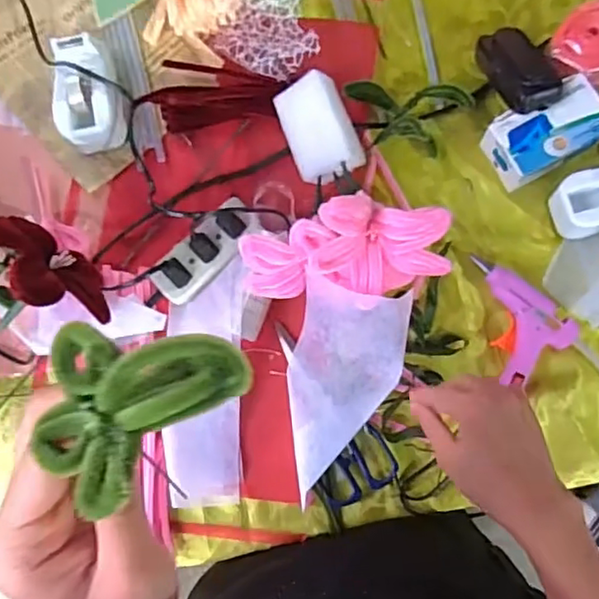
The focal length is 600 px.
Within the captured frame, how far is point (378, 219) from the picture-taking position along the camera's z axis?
1.578 ft

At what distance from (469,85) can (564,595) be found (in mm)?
482

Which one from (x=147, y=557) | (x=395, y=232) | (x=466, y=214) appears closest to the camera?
(x=147, y=557)

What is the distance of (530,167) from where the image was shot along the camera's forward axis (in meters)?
0.570

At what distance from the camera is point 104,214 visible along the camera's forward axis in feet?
1.987

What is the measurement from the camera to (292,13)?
24.98 inches

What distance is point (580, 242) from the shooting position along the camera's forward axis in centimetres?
61.8

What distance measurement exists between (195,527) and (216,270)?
23.8cm

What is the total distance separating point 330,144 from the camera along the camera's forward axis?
55.5 cm

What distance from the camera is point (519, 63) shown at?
0.575 m

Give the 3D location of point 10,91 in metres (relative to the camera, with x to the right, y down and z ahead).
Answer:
(-0.279, -0.199, 0.620)

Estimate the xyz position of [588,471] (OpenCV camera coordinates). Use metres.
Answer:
(0.277, 0.165, 0.553)

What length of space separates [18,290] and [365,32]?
0.421 meters

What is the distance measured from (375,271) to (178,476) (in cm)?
25.4

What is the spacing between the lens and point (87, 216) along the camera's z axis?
1.978 ft

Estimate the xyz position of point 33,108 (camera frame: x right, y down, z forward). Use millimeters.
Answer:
(-258, -183, 620)

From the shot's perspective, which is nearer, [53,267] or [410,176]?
[53,267]

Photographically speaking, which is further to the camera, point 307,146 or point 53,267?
point 307,146

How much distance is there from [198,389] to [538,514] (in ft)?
0.929

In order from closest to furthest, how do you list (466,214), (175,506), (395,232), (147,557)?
1. (147,557)
2. (395,232)
3. (175,506)
4. (466,214)

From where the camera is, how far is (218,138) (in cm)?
61.0

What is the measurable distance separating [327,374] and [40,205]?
0.319 m
